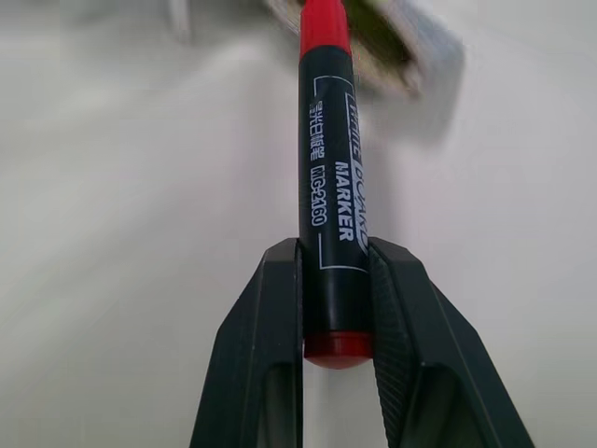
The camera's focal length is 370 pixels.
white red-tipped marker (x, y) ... Not found.
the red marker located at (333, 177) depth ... 93 millimetres.
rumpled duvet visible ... False.
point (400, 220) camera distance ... 145 millimetres.
